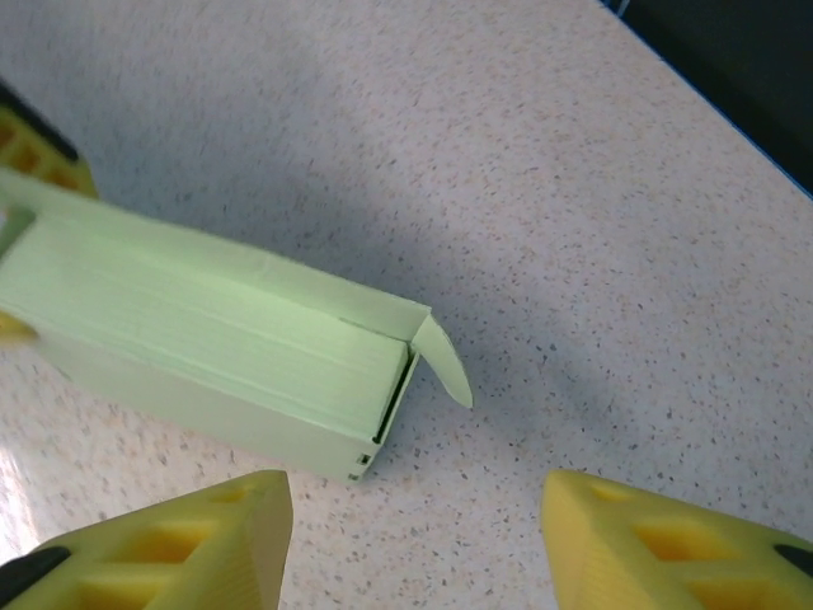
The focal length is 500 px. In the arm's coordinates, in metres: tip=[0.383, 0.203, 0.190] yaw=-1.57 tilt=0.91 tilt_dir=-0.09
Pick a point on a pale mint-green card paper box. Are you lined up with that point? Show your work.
Pale mint-green card paper box: pixel (263, 352)
Where the gripper would land if it went straight down: (373, 529)
Gap right in the picture ≈ -0.044 m
Gap up in the picture ≈ 0.053 m
Picture right, in the arm's axes = (cos(yaw), sin(yaw)) = (cos(-1.57), sin(-1.57)) = (0.001, -1.000)
Picture up, in the arm's axes = (-sin(yaw), cos(yaw)) = (1.000, 0.001)
Move = gap right × picture right + gap up × picture up = -0.044 × (0.001, -1.000) + 0.053 × (1.000, 0.001) = (0.053, 0.044) m
New position = tip + move = (0.383, 0.203) + (0.053, 0.044) = (0.436, 0.247) m
Distance to move = √(0.053² + 0.044²) = 0.069 m
Lined up (within 0.02 m)? 0.069 ≥ 0.02, so no
